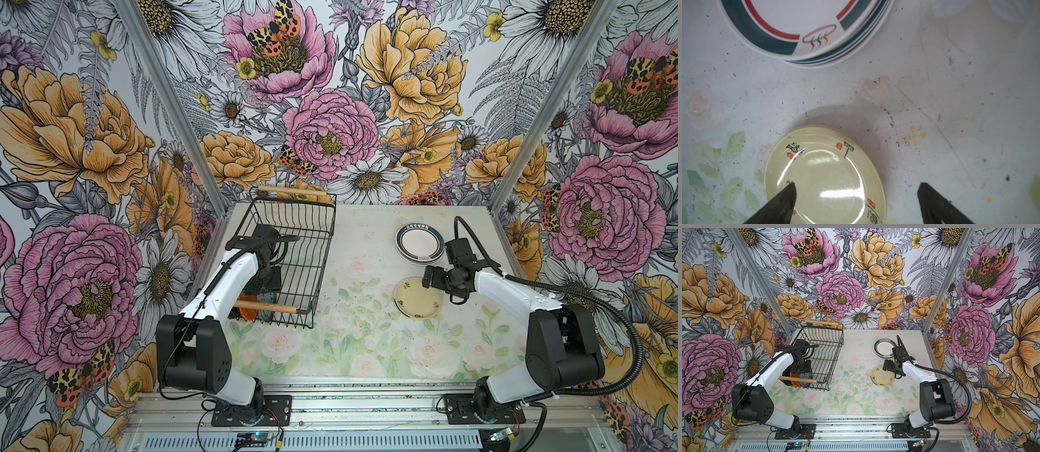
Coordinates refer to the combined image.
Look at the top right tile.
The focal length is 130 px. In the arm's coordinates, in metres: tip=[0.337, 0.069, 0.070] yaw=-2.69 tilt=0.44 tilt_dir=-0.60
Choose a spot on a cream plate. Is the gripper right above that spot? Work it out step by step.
Cream plate: at (825, 178)
Going straight down, the gripper lands at: (864, 165)
Offset right in the picture ~ -0.053 m
Offset up in the picture ~ -0.027 m
Picture right, in the arm's axes = (cos(yaw), sin(yaw)) = (cos(-2.69), sin(-2.69)) = (-0.900, -0.436)
Picture up, in the arm's axes = (-sin(yaw), cos(yaw)) = (0.436, -0.900)
Move = offset right * picture right + offset up * picture up = -0.053 * (-0.900, -0.436) + (-0.027) * (0.436, -0.900) = (0.036, 0.047) m
New position = tip + move = (0.337, 0.069) + (0.036, 0.047) = (0.373, 0.116) m
Length of the move = sqrt(0.036**2 + 0.047**2) = 0.059 m
Lined up (within 0.02 m)? 0.059 >= 0.02, so no
